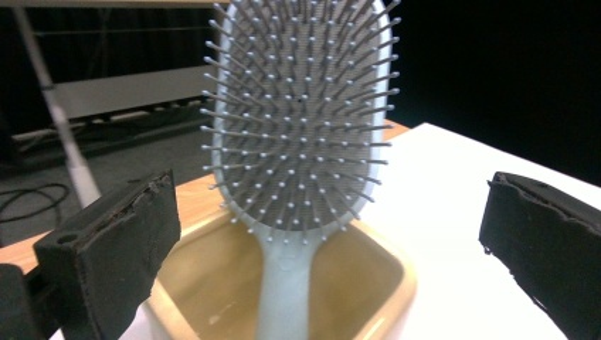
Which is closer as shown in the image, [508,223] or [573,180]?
[508,223]

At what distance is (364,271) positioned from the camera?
135mm

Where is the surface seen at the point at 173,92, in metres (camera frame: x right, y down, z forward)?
(-0.658, -0.402, 1.588)

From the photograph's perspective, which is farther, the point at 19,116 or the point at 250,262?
the point at 19,116

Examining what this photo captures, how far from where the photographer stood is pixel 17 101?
4.180 feet

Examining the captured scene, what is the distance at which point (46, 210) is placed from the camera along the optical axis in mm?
1254

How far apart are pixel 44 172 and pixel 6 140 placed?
194mm

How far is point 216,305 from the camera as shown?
15.6 cm

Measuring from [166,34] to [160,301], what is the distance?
1.678m

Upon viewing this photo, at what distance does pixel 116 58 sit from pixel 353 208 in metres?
1.629

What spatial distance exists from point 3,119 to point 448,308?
173.9 centimetres

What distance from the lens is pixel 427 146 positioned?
1.481ft

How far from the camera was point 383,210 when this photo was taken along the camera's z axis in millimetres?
320

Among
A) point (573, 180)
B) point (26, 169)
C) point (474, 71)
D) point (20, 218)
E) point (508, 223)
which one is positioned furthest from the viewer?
point (26, 169)

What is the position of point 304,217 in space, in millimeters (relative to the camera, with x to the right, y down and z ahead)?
(1, 16, 108)

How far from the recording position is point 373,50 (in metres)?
0.102

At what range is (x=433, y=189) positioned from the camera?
359 mm
